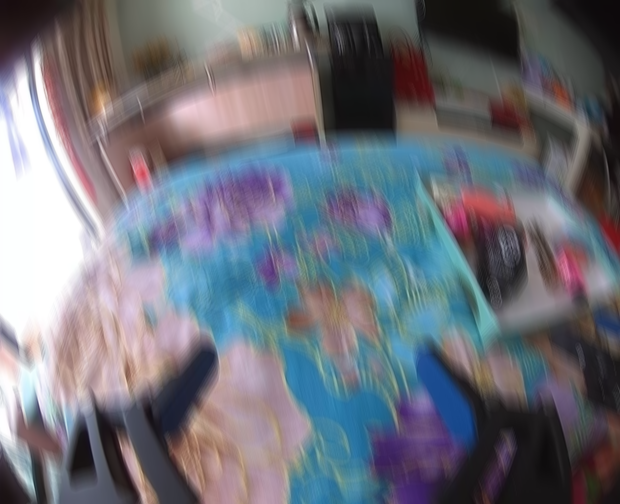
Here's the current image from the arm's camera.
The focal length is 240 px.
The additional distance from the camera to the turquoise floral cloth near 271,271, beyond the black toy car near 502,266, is 76 mm.
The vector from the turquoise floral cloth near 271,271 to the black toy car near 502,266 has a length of 210 mm.
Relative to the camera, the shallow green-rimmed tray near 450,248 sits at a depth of 207 mm.
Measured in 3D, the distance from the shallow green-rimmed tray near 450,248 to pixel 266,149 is 420 mm.
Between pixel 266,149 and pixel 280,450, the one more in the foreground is pixel 280,450.
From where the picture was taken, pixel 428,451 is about 110 mm away.
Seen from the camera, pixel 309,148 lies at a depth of 417 mm.
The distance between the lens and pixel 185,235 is 291 mm.
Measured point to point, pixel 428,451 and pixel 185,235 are 354 mm apart.
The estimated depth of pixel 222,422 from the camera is 138 mm.
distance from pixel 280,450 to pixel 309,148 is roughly 464 mm
